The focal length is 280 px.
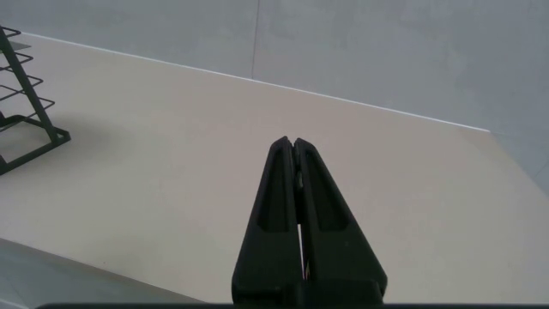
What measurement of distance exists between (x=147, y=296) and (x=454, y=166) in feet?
1.494

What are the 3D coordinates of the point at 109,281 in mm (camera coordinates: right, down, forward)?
(-158, 123, 272)

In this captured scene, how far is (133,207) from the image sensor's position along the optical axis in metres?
0.328

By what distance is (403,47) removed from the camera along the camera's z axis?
1.999 ft

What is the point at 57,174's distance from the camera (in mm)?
358

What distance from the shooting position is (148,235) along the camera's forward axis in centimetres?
30.0

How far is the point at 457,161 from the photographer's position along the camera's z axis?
1.473 feet

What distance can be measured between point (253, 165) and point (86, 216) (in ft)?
0.682

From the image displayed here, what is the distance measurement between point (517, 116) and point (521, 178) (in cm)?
28.2

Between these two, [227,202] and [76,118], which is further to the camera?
[76,118]

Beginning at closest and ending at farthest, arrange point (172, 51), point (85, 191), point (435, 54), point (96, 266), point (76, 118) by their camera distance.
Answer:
point (96, 266) < point (85, 191) < point (76, 118) < point (435, 54) < point (172, 51)

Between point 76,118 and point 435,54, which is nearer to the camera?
point 76,118

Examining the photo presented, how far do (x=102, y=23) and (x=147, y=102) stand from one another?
0.461m

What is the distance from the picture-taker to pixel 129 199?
33.6 centimetres

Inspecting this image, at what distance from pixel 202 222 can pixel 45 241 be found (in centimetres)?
15.6

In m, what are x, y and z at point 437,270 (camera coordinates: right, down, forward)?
(0.174, 0.124, 0.297)

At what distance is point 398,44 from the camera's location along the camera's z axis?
1.993 feet

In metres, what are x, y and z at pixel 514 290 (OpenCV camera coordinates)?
(0.248, 0.140, 0.288)

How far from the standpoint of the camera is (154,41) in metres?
0.771

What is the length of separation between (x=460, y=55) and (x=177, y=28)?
67.0 cm

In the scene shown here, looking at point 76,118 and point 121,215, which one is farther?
point 76,118

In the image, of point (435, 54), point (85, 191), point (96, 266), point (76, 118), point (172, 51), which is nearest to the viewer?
point (96, 266)

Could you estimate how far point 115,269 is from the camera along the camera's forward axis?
0.270 m
